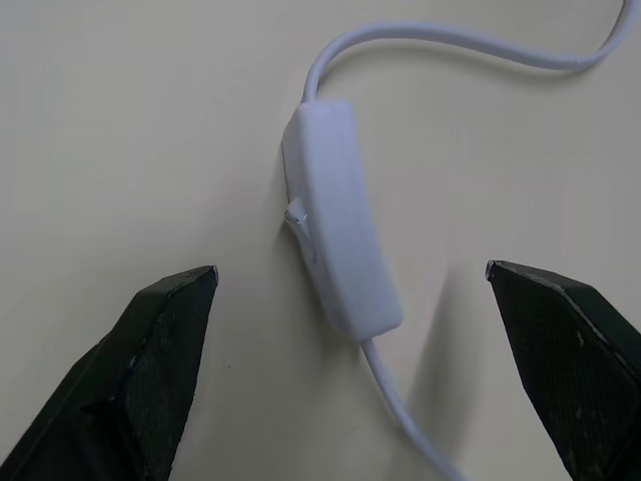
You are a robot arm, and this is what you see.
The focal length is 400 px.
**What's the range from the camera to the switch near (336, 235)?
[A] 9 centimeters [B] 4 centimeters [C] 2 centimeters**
A

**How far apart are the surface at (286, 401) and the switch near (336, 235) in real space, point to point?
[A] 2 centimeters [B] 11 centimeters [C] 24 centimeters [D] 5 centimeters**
D

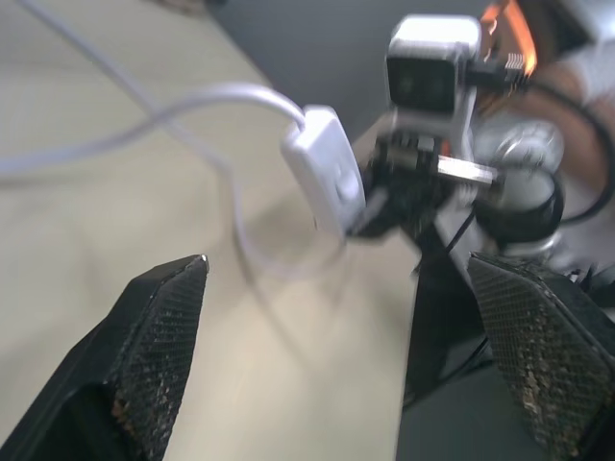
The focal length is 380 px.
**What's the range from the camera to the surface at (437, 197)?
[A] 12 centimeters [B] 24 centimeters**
B

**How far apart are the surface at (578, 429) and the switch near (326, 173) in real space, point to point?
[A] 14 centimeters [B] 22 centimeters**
A

